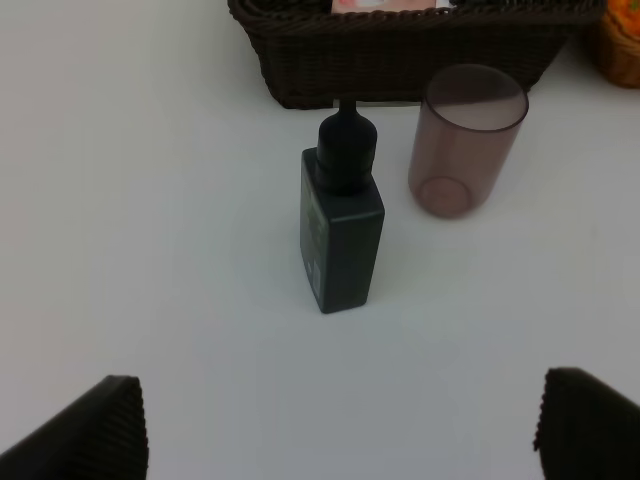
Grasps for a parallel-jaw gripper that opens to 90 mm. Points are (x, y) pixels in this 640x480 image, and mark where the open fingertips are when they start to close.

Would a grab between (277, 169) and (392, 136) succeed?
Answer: Yes

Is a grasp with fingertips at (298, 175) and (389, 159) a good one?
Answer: Yes

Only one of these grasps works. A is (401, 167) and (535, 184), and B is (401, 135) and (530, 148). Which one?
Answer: B

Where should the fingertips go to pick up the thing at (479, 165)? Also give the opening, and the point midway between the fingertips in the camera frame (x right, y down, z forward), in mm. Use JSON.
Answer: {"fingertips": [[401, 117], [529, 152]], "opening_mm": 90, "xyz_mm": [96, -75, 422]}

